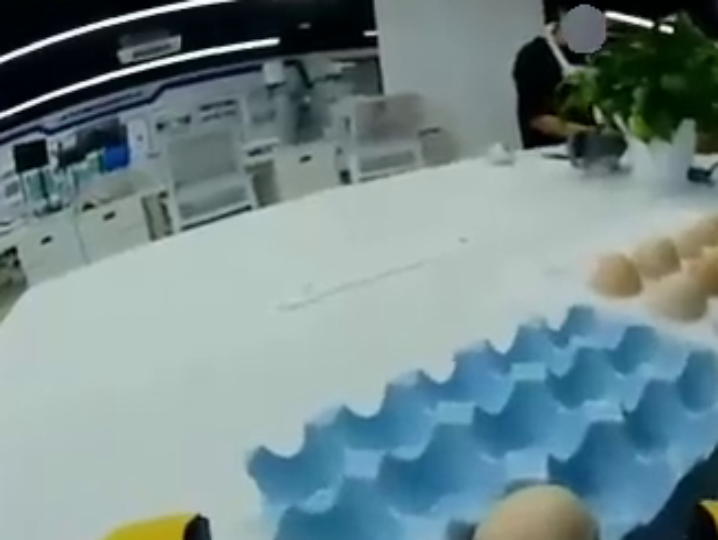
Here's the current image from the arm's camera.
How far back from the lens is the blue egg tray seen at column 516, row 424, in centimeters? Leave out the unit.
21.0
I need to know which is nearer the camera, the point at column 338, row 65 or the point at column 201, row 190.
point at column 201, row 190
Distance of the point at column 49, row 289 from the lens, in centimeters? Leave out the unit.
80.0
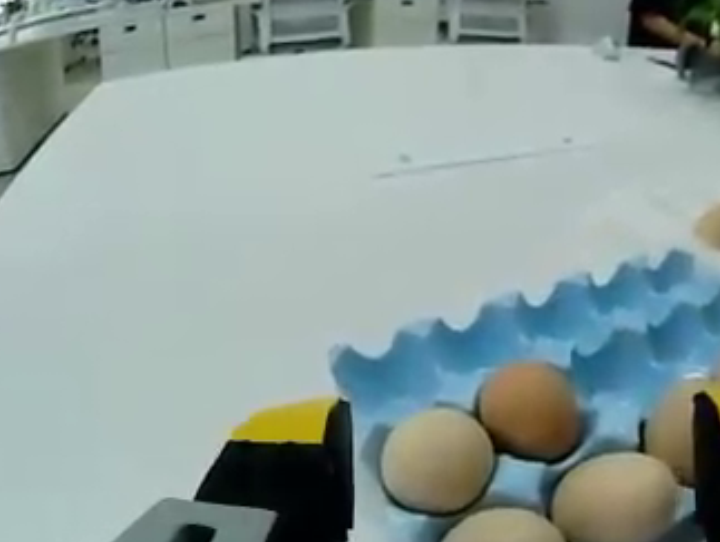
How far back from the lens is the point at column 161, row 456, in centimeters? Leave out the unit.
21.6
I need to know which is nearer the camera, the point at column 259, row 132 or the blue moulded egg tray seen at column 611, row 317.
blue moulded egg tray seen at column 611, row 317
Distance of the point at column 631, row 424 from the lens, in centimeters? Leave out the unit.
16.3
